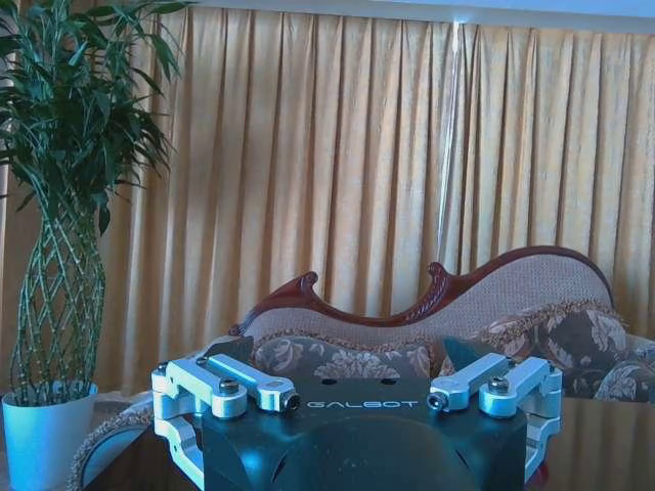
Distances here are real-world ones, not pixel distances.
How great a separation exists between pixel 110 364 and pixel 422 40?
2.585 meters

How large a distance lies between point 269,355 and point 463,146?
1616 mm

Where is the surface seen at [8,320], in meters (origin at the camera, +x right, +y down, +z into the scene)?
(-1.807, 0.396, 2.254)

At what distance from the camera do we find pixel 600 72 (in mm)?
2323

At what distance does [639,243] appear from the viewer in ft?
7.605

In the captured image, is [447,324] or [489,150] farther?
[489,150]

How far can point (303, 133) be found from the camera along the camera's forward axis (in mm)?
2309

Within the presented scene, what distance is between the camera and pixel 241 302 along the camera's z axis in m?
2.343

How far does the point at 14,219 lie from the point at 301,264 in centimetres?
163.9

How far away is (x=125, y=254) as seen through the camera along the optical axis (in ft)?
7.573

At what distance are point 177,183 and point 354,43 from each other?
129.4cm

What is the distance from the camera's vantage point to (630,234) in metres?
2.337

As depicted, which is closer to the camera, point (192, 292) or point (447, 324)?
point (447, 324)

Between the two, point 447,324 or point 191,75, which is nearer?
point 447,324

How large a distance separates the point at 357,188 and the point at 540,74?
127.0 cm

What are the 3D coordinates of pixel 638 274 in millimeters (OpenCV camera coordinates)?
(1786, 140, 2312)

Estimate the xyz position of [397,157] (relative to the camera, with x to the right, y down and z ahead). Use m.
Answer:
(0.390, -0.534, 2.302)

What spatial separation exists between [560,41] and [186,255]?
8.196ft

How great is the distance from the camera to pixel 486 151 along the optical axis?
2.329 metres

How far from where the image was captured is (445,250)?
229.6 centimetres

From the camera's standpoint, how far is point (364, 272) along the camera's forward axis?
2317 mm
